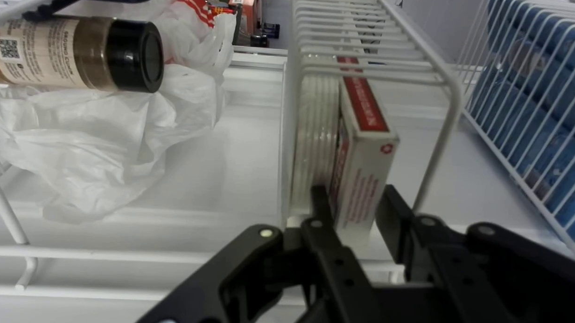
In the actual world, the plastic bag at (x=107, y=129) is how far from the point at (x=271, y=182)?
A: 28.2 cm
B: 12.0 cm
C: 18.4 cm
B
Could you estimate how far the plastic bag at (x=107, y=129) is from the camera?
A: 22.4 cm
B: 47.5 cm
A
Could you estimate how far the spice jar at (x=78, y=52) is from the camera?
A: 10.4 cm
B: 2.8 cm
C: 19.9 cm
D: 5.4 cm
C
